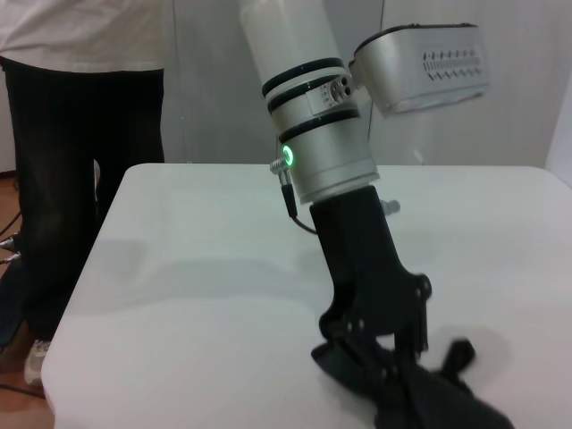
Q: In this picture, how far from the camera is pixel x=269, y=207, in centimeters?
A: Approx. 63.1 centimeters
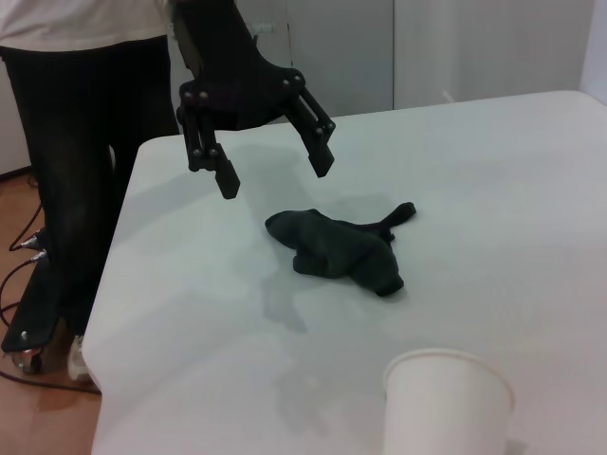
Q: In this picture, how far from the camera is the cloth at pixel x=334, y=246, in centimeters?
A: Approx. 45.6 centimeters
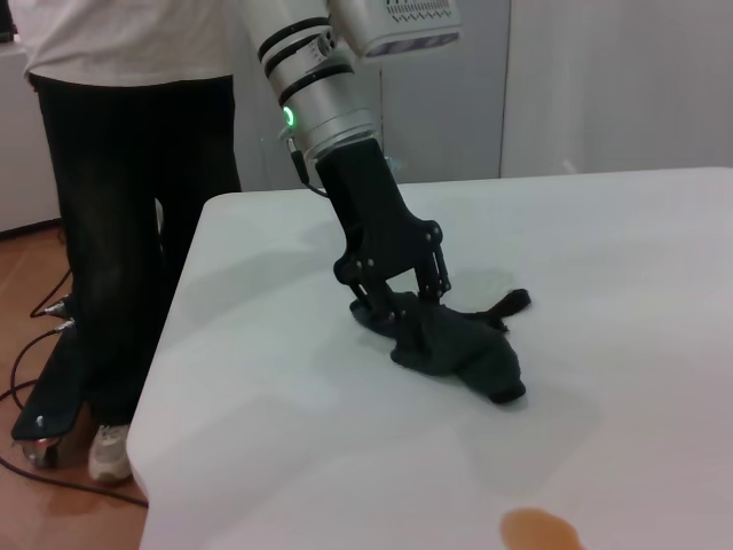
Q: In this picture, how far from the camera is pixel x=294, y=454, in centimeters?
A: Approx. 41.5 centimeters
